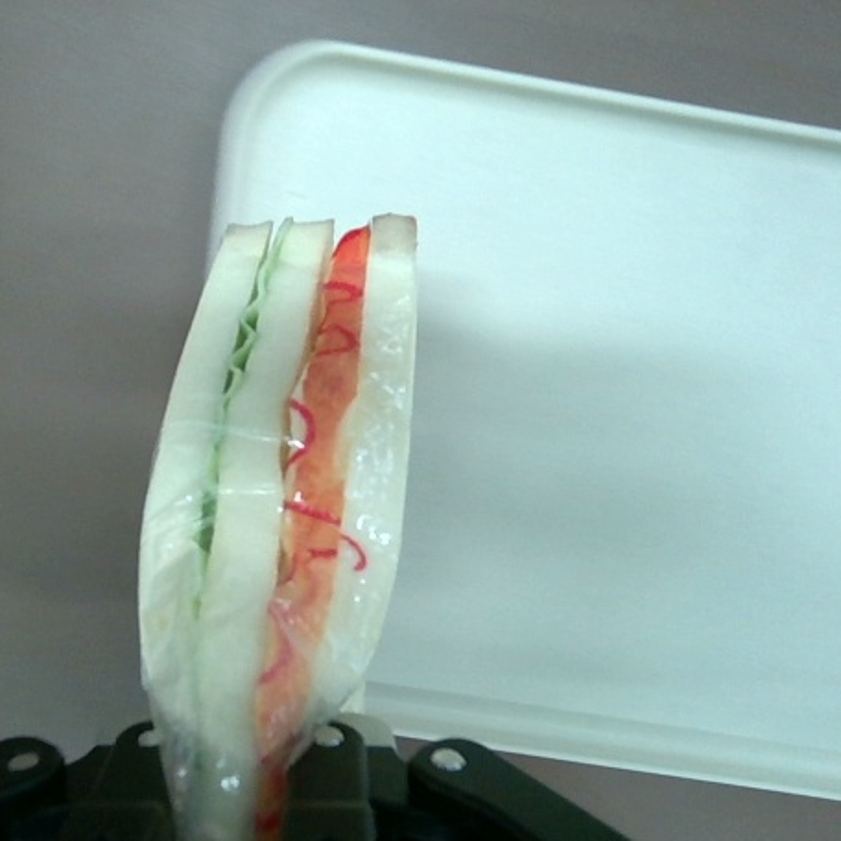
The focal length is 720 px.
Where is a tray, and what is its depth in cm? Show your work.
Position in the image: (642, 408)
Edge pixels: (518, 751), (616, 94)
Size in pixels = √((616 − 518)² + (751 − 94)²) = 664 px
Physical size ≈ 27.3 cm
Depth = focal length × physical size ÷ size in pixels = 720 × 27.3 ÷ 664 = 29.6 cm
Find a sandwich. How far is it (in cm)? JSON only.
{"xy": [283, 535], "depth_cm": 12.5}
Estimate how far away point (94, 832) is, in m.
0.088
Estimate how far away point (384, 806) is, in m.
0.106
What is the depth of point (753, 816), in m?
0.344
